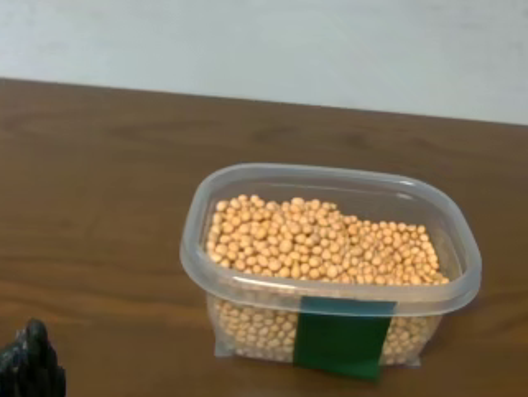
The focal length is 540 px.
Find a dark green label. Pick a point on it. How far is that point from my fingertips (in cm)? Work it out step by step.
Where the fingertips would meet: pixel (314, 384), depth: about 9.5 cm
Dark green label: pixel (341, 340), depth: about 27.4 cm
Forward = object depth - fingertip depth = 27.4 - 9.5 = 17.9 cm
Right of the fingertips: about 1.3 cm
Down from the fingertips: about 4.3 cm
Straight-line distance = sqrt(forward^2 + right^2 + down^2) = sqrt(17.9^2 + 1.3^2 + 4.3^2) = 18.5 cm
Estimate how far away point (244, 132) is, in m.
0.539
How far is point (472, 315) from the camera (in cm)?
34.8
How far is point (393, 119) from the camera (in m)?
0.610
